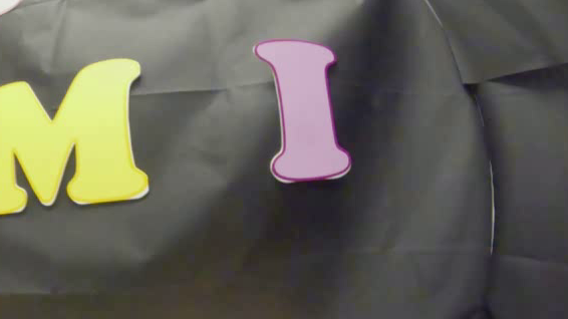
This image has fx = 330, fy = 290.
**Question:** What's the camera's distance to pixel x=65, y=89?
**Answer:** about 48.7 centimetres

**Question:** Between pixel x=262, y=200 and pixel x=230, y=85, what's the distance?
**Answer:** about 23.4 centimetres

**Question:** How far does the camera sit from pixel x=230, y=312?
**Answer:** about 50.7 centimetres

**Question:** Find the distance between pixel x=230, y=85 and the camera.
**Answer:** about 55.3 centimetres

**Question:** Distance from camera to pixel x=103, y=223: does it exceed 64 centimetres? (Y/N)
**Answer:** N

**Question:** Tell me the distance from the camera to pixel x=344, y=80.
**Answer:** about 61.2 centimetres

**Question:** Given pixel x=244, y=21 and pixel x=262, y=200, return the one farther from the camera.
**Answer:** pixel x=244, y=21

